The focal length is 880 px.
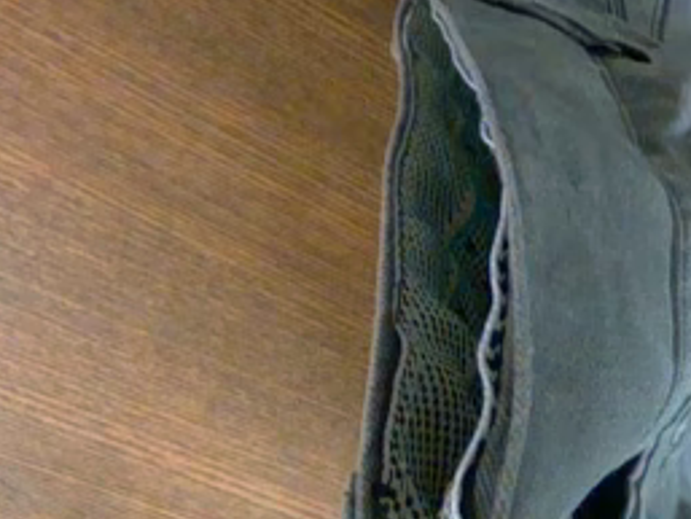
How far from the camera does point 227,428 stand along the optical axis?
0.309 m

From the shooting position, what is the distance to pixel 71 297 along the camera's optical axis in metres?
0.304

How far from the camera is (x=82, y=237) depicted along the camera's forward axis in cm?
30.3

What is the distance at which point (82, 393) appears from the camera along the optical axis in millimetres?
305

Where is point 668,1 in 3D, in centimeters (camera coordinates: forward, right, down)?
(31.4, 11.9, -9.5)

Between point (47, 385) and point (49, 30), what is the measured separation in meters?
0.116

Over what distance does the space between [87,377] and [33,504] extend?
0.153 ft

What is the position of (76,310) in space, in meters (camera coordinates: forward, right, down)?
(0.304, -0.088, 0.017)

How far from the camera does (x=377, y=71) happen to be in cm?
30.6

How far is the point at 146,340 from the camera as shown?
1.004ft

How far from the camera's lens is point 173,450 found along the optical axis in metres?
0.308

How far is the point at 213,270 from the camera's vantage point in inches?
12.09

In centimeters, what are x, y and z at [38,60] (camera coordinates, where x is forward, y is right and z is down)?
(29.9, -9.8, -6.4)

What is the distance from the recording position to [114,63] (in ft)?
0.988

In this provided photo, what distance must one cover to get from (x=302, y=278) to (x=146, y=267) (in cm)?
5.2
